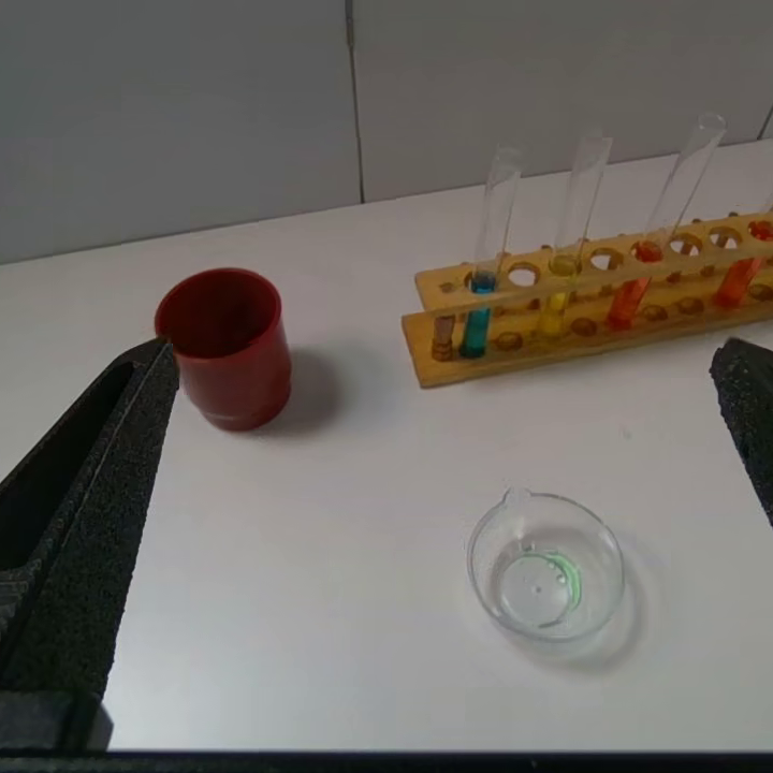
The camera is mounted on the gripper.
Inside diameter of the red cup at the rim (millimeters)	74mm
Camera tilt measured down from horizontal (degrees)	55°
